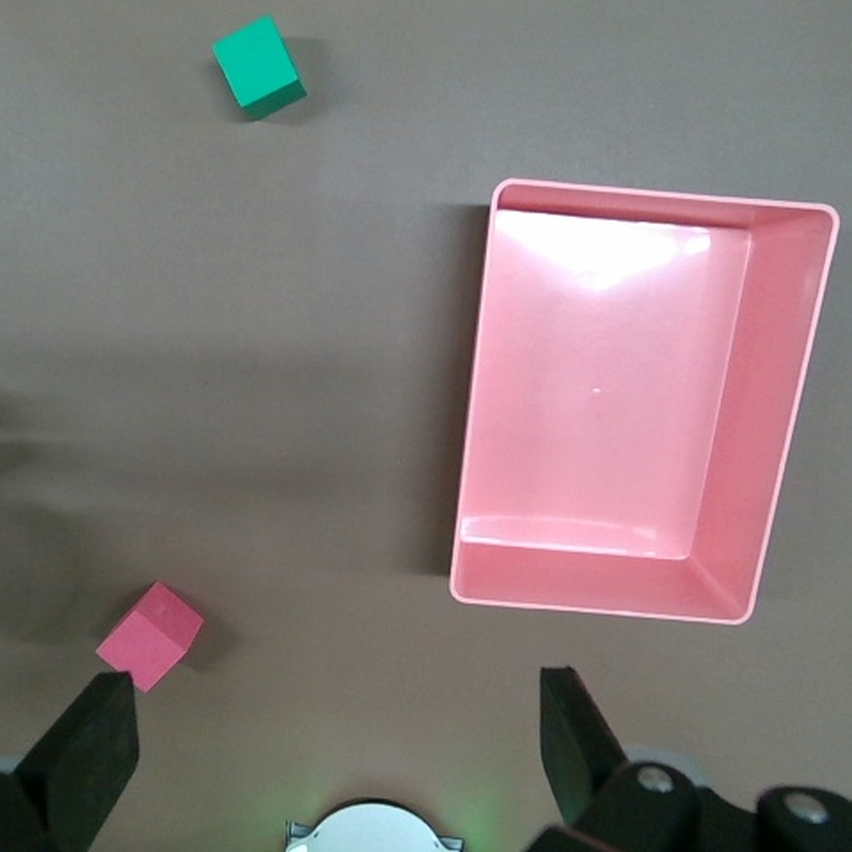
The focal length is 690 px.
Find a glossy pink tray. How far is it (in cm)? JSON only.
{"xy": [650, 318], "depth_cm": 58.6}
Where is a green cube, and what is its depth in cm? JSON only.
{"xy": [256, 61], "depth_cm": 50.3}
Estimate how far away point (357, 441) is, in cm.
62.3
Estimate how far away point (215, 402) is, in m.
0.620
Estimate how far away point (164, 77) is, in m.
0.557
